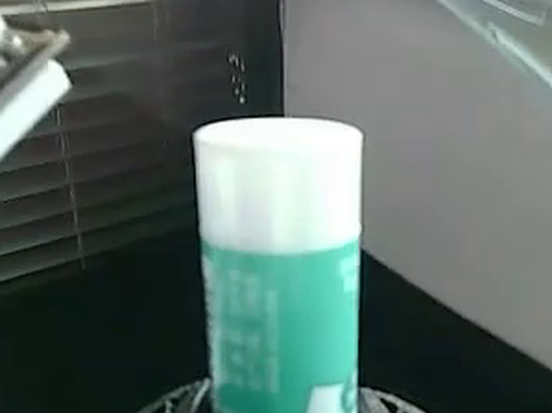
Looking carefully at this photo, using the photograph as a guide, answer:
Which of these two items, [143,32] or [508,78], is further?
[143,32]

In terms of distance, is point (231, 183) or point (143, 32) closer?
point (231, 183)

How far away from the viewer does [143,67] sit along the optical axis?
685 mm

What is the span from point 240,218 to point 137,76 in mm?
596

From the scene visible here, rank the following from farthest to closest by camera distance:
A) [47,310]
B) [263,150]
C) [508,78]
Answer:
[47,310] > [508,78] > [263,150]

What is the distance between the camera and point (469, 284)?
0.612 metres

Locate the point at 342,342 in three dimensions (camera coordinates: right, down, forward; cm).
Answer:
(0.9, 1.9, 11.4)

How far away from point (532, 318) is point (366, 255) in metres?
0.174

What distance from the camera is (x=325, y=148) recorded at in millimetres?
105

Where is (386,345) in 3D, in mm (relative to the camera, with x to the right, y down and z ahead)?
(80, 101, 592)

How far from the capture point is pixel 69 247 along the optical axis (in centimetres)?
70.1

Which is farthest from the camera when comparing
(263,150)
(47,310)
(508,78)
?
(47,310)

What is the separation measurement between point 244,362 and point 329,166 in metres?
0.030

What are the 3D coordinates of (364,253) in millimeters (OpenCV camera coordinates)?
(76, 40, 707)

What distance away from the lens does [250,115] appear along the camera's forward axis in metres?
0.745

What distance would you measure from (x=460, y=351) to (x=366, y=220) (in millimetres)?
157

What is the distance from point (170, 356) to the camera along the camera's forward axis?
58.8 cm

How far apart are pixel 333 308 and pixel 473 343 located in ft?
1.653

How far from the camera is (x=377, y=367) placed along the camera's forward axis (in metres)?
0.571

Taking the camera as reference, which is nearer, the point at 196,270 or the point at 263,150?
the point at 263,150

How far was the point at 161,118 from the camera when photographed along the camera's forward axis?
710mm

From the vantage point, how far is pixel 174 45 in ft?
2.266

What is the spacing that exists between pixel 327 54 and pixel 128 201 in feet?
0.687
